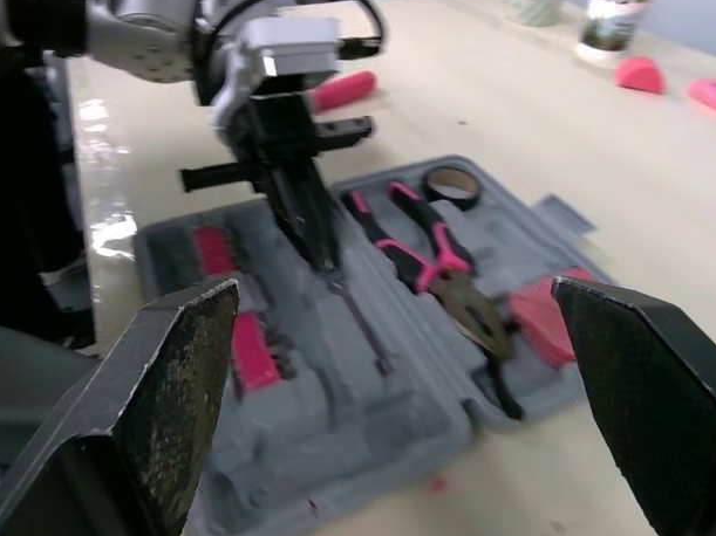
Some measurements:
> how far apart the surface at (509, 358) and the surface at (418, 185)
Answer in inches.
6 inches
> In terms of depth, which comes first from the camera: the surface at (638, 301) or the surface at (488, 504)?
the surface at (638, 301)
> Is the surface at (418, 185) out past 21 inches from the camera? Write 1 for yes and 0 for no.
0
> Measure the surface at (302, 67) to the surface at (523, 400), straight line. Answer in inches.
7 inches
